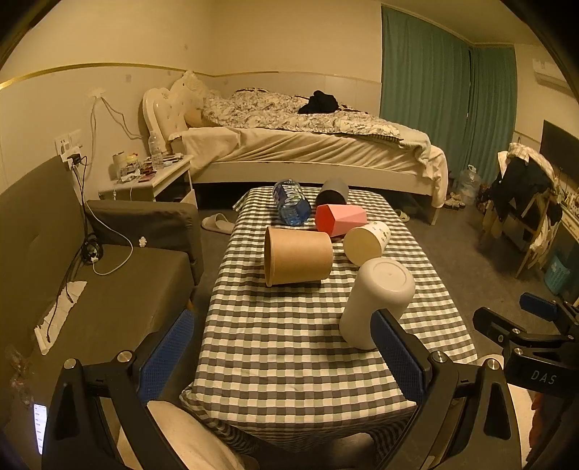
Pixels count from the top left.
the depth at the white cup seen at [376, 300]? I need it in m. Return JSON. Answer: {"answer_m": 0.198}
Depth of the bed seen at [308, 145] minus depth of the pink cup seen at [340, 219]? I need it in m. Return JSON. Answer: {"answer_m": 0.842}
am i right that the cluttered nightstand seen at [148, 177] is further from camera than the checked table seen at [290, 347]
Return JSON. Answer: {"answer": true}
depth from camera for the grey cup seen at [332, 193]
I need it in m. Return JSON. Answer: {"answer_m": 0.464}
